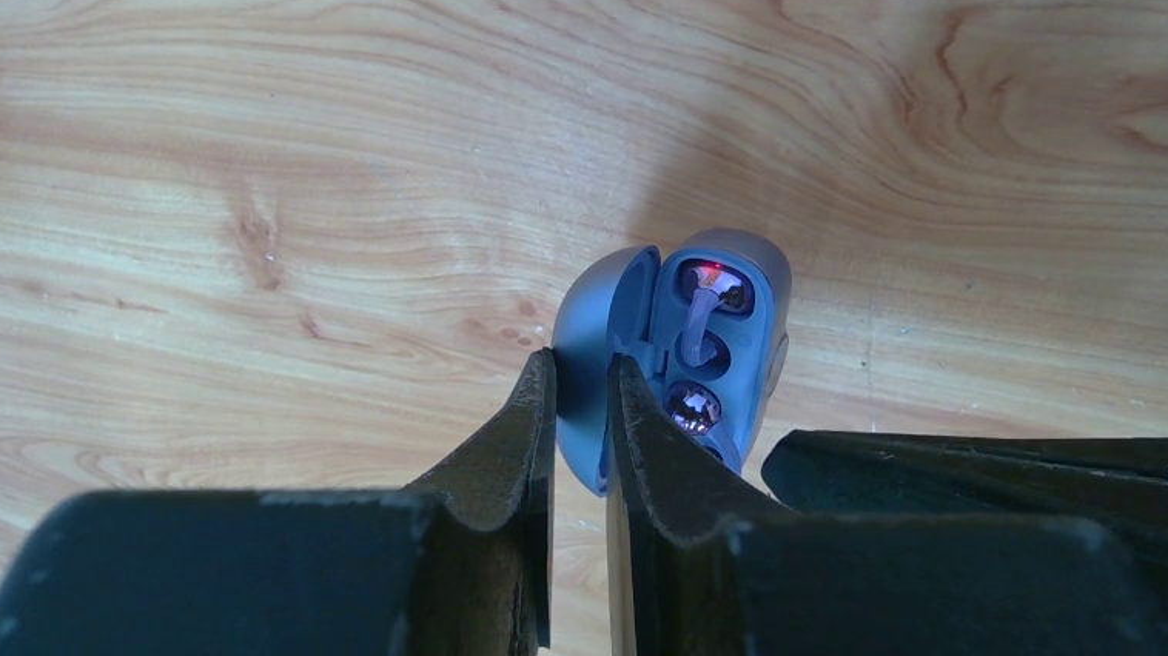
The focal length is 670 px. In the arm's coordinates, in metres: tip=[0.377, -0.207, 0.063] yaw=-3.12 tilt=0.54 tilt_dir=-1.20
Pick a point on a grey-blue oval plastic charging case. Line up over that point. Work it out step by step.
Grey-blue oval plastic charging case: at (621, 316)
Spot straight below the gripper: (621, 288)
Offset right in the picture ≈ 0.008 m
Offset up in the picture ≈ 0.016 m (measured parallel to the ground, though from here the point appears below the landing spot)
Picture right, in the arm's axes = (cos(yaw), sin(yaw)) = (cos(-3.12), sin(-3.12)) = (-1.000, -0.022)
Picture up, in the arm's axes = (-sin(yaw), cos(yaw)) = (0.022, -1.000)
Move = offset right · picture right + offset up · picture up = 0.008 · (-1.000, -0.022) + 0.016 · (0.022, -1.000) = (-0.008, -0.016) m
New position = tip + move = (0.377, -0.207) + (-0.008, -0.016) = (0.369, -0.223) m
Distance to move = √((-0.008)² + (-0.016)²) = 0.018 m
Already lined up (within 0.02 m)? 0.018 < 0.02, so yes
